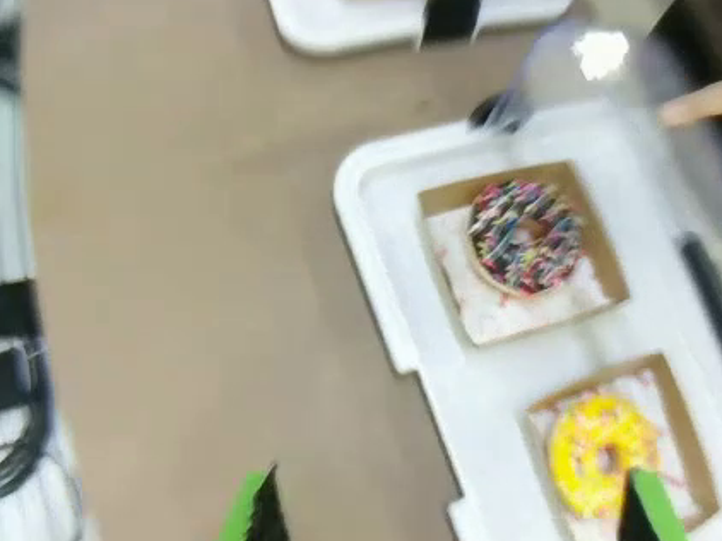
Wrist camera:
### Planning a pinch grasp on the cardboard box at (550, 309): how wide is it (centimeters)? Digits only.
13.9

### The cardboard box at (550, 309) — depth (centimeters)? Digits only.
48.6

### what is distance of the yellow donut at (603, 437) to the camera
In centimeters, please. Digits only.
43.7

### Estimate depth: the sprinkled donut at (524, 230). In centimeters, please. Digits only.
47.1

### Using depth, how far is the yellow donut at (603, 437) from the cardboard box at (550, 309) (centimeters)? Digits only.
11.1

